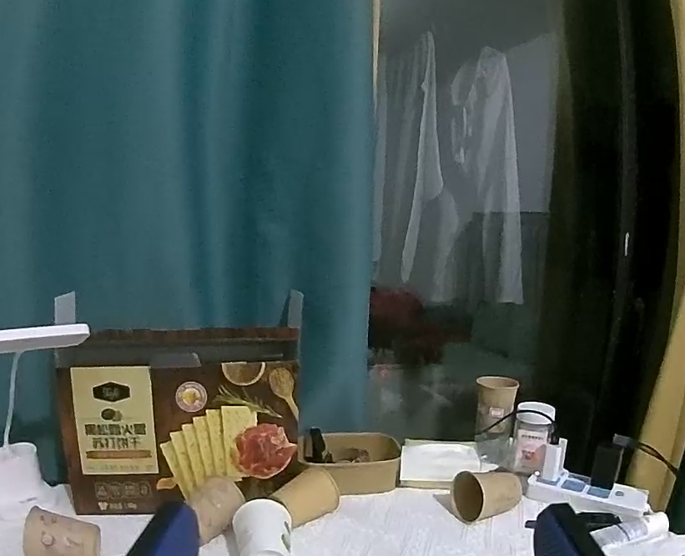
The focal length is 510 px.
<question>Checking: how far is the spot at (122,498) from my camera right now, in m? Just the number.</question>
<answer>0.623</answer>
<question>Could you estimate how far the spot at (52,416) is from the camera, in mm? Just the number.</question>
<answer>717</answer>
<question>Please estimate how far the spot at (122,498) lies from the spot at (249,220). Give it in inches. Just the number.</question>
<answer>17.8</answer>
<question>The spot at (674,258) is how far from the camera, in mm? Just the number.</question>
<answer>1019</answer>
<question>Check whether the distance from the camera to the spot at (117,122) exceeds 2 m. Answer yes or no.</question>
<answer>no</answer>
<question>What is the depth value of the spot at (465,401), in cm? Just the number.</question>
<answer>123.6</answer>
